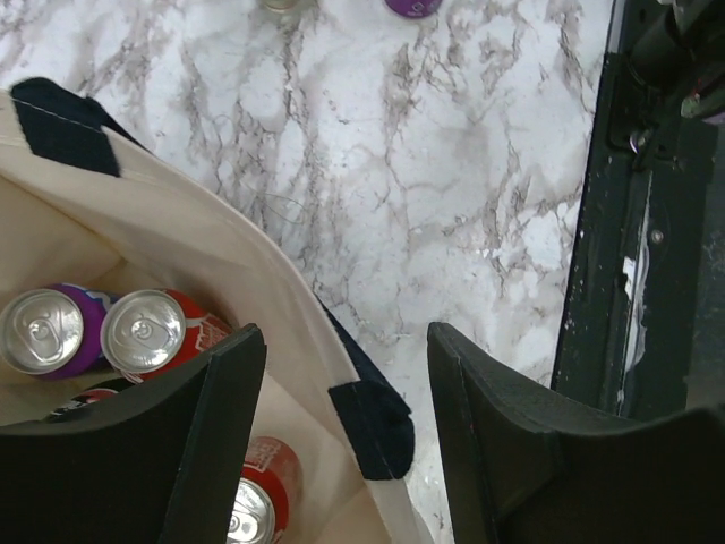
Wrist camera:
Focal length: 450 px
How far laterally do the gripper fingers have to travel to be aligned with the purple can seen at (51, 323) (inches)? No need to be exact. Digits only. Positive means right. -8
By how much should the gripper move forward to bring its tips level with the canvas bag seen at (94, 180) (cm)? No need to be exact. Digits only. 8
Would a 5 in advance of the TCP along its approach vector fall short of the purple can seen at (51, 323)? No.
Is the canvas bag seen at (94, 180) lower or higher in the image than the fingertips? Higher.
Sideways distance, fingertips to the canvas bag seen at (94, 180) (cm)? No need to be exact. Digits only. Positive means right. -12
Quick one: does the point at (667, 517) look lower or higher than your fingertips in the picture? Lower.
